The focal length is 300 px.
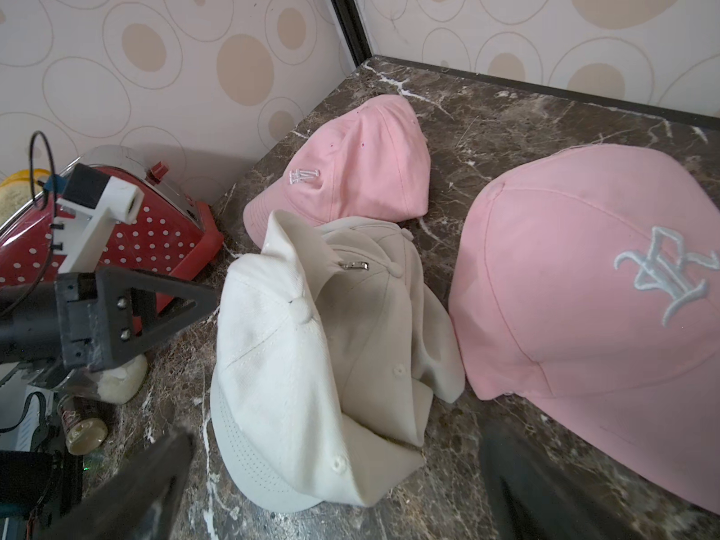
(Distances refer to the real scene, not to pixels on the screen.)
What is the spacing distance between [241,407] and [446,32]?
0.54 m

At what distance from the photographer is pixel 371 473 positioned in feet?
0.52

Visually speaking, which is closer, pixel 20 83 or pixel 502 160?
pixel 502 160

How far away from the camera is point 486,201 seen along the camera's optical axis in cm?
24.0

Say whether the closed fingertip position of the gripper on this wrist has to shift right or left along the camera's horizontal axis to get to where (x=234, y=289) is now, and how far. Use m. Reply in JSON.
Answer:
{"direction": "left", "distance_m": 0.079}

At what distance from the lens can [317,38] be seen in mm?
582

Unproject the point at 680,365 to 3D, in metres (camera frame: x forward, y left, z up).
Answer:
(0.177, -0.173, -0.048)

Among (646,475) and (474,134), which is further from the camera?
(474,134)

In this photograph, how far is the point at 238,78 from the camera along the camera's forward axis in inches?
21.09

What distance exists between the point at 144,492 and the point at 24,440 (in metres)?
0.56

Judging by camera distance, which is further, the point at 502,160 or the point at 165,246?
the point at 165,246

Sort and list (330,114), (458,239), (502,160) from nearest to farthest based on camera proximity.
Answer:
(458,239)
(502,160)
(330,114)

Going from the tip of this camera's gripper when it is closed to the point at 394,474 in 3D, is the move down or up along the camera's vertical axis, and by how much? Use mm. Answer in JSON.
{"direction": "down", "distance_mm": 55}

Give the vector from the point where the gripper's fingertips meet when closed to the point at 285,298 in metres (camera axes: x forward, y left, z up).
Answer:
(0.082, 0.039, 0.034)

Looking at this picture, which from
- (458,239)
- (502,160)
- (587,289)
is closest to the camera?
(587,289)

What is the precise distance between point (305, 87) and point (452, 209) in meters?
0.46

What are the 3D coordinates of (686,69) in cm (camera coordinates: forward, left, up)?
(29.9, -30.0, 17.2)

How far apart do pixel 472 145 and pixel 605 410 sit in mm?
280

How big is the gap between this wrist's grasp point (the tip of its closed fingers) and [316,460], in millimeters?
70

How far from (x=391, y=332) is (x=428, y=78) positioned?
42.3 centimetres

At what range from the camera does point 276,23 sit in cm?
52.9

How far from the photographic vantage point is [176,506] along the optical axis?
0.268 ft

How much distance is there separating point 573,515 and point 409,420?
5.04 inches

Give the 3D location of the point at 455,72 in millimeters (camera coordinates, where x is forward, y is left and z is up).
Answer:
(472, -144, 282)

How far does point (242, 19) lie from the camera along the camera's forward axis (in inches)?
19.59

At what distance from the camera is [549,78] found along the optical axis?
392 mm

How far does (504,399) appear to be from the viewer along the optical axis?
0.768 ft
